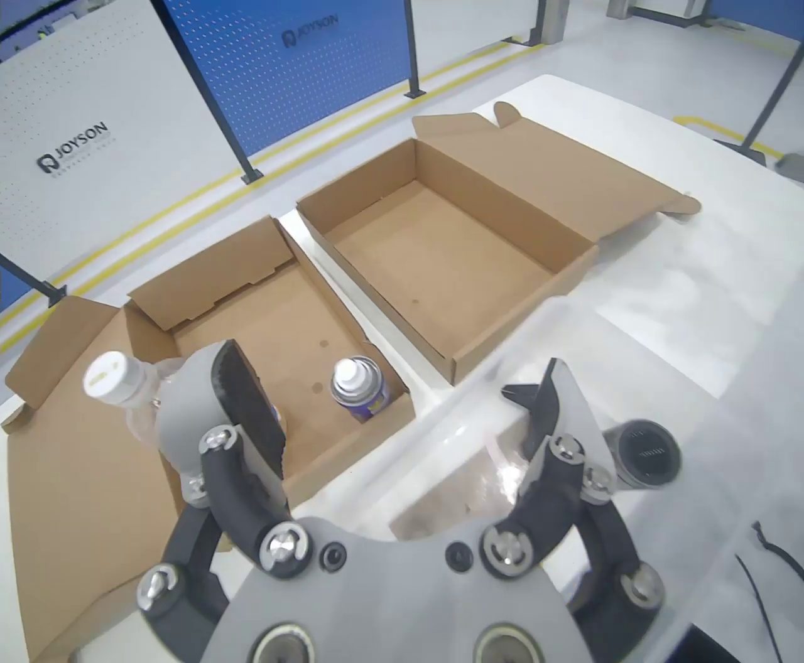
1. Length of the straight line joining the black cylinder at column 642, row 449 and the upright spray can at column 358, row 385?
21.8 cm
2. Check whether the upright spray can at column 358, row 385 measures more than 2 cm from side to side. Write 1 for yes and 0 for no.
1
3. Range to the upright spray can at column 358, row 385?
22.9 cm
